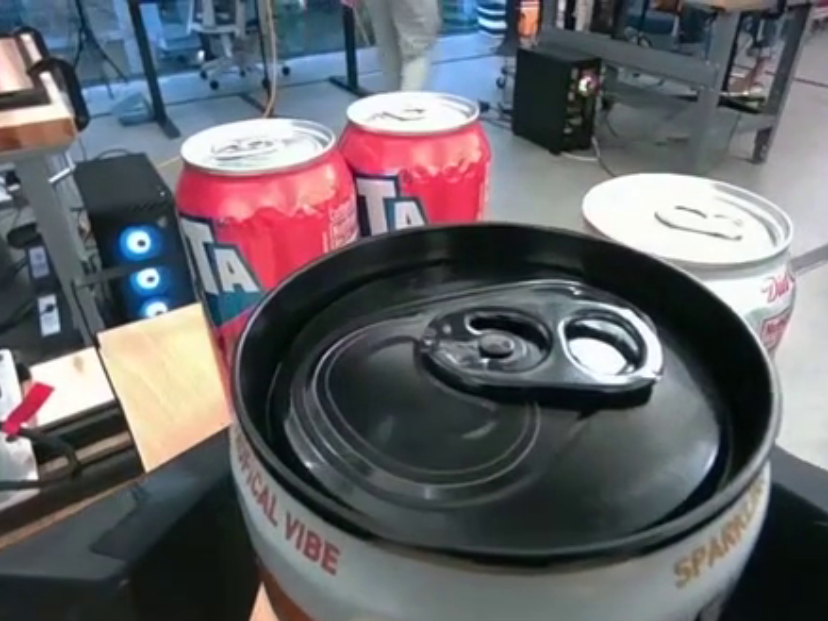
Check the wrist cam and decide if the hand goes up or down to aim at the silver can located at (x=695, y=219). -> up
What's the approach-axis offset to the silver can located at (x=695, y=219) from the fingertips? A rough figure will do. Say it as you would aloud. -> sixty-seven millimetres
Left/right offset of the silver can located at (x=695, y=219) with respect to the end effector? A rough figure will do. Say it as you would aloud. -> sixty-one millimetres to the right
